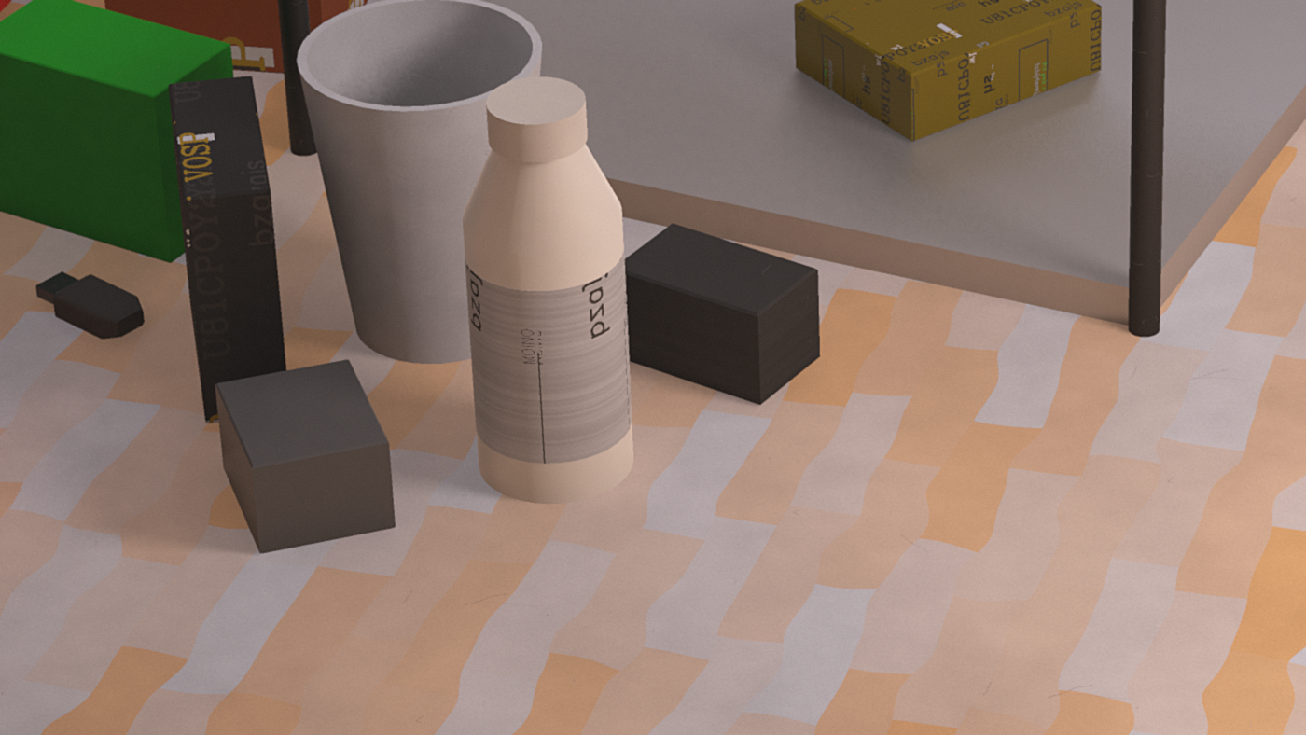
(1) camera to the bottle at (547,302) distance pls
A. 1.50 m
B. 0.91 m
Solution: A
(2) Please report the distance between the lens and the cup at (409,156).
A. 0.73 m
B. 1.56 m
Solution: B
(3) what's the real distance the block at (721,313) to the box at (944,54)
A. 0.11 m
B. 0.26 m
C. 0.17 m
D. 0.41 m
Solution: C
